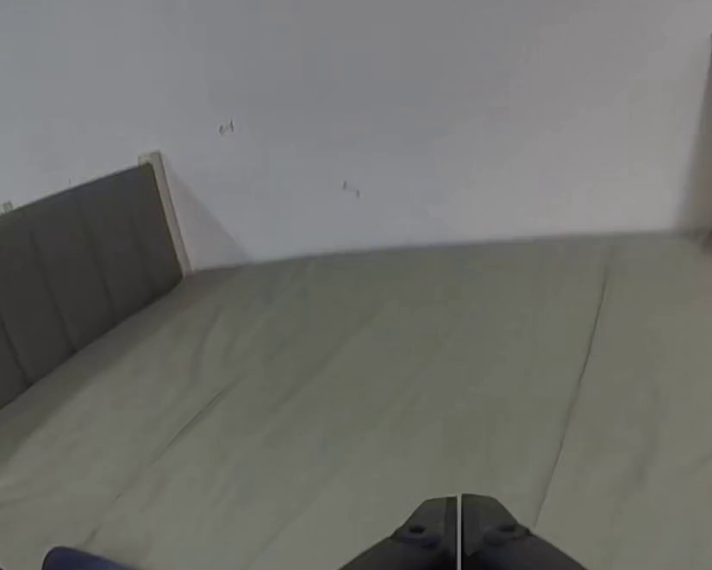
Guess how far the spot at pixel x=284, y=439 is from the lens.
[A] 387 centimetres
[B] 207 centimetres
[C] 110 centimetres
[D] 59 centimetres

[D]

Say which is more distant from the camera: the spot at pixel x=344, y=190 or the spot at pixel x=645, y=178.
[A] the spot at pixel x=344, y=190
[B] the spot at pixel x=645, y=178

[A]

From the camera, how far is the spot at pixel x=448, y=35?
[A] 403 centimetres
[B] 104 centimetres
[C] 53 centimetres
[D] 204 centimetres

[B]

